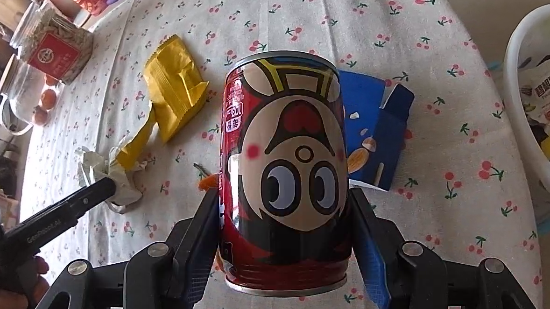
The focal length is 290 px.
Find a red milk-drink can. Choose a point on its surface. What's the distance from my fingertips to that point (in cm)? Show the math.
Where the fingertips would meet: at (288, 201), depth ≈ 12.9 cm
Red milk-drink can: at (285, 236), depth ≈ 8.7 cm
Forward = object depth - fingertip depth = 8.7 - 12.9 = -4.2 cm
Right of the fingertips ≈ -0.1 cm
Down from the fingertips ≈ 0.0 cm
Straight-line distance = sqrt(forward^2 + right^2 + down^2) = sqrt((-4.2)^2 + (-0.1)^2 + 0.0^2) = 4.2 cm
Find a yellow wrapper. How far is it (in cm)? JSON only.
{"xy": [176, 87], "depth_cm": 26.1}
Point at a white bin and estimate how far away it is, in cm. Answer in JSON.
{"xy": [526, 46], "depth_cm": 17.9}
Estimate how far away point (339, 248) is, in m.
0.093
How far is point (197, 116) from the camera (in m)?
0.256
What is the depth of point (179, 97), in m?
0.254
